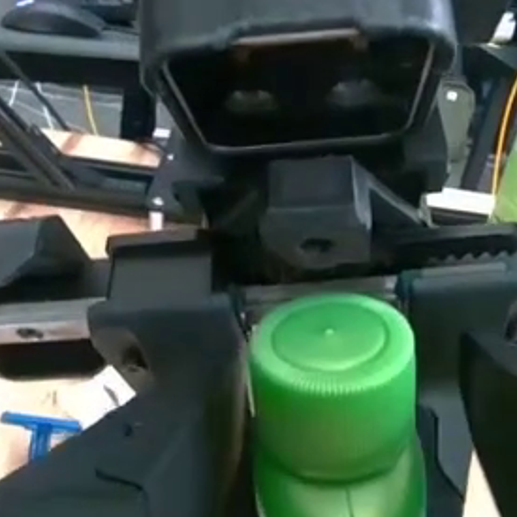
Input: will need to grip the cap @ (331, 343), how wide is it
Output: 2.2 cm.
